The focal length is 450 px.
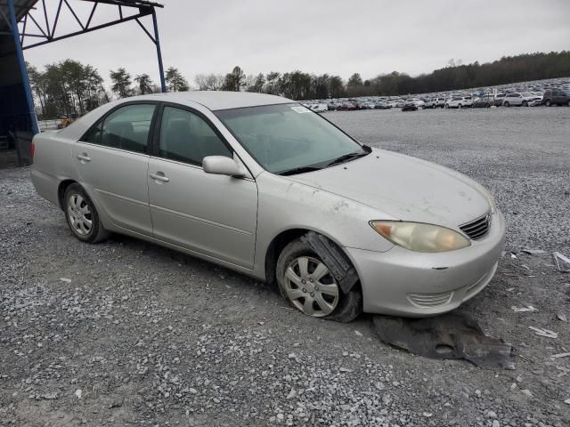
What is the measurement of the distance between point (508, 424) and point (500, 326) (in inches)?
40.3

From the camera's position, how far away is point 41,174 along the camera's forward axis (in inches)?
203

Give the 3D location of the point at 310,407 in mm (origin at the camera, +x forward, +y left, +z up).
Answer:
(2426, -135, -1038)

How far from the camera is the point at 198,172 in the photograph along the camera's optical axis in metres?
3.63

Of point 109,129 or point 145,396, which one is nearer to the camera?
point 145,396

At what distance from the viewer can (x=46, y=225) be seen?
18.6ft

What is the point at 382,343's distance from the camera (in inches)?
117

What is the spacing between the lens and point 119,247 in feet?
15.8

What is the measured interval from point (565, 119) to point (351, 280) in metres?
23.7

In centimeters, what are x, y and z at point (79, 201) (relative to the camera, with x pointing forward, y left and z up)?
(476, 215, 13)

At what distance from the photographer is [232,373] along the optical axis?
273 cm

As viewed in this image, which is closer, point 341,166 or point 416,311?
point 416,311

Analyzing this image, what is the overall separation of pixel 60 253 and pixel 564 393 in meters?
4.45

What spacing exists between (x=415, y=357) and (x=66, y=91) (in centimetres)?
7275

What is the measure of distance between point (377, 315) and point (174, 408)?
4.78 feet

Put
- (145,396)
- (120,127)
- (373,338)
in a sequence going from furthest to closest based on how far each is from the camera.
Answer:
(120,127) > (373,338) > (145,396)

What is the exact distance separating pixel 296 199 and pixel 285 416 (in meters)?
1.39

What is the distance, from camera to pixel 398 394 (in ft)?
8.23

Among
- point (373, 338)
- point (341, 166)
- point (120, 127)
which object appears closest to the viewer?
point (373, 338)

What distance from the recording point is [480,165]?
9.49m

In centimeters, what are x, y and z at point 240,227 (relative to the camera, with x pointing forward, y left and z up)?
(342, 33, -10)

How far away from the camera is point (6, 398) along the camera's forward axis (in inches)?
100

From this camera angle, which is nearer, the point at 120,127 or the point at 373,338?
the point at 373,338
